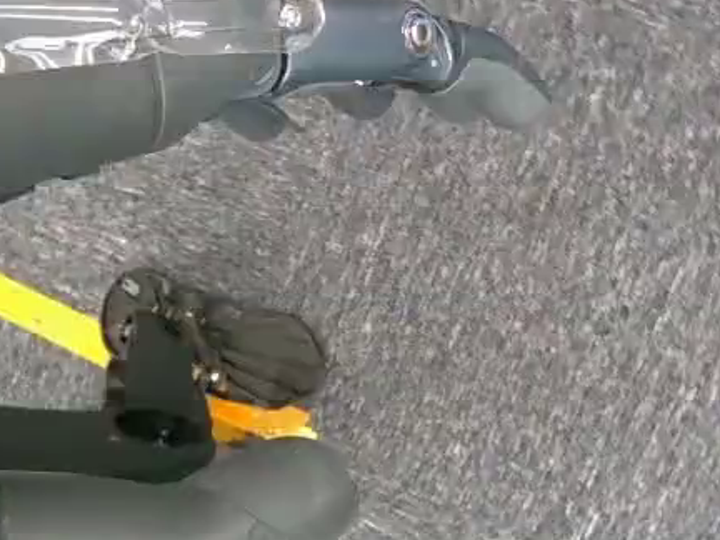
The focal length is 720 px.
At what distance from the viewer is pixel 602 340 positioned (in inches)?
22.37

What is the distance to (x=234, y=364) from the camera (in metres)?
0.583

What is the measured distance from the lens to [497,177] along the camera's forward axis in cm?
56.5

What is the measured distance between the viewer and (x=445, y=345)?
58.4cm

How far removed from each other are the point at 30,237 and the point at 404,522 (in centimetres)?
39.5

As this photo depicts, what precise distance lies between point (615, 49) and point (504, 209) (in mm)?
152

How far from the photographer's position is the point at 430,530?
0.601 meters

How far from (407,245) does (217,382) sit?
7.41 inches

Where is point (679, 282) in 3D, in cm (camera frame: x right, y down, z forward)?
(25.4, 1.0, 55.6)

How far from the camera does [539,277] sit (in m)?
0.569

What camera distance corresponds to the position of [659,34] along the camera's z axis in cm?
53.8

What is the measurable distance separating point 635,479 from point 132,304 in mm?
432

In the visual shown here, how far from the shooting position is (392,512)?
60.4 centimetres

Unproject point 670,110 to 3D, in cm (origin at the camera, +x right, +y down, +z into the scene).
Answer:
(24.4, -12.5, 54.3)

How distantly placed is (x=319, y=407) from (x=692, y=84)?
395 mm

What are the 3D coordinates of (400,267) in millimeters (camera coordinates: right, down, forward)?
(34, -2, 582)

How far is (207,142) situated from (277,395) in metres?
0.215

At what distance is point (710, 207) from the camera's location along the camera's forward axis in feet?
1.795
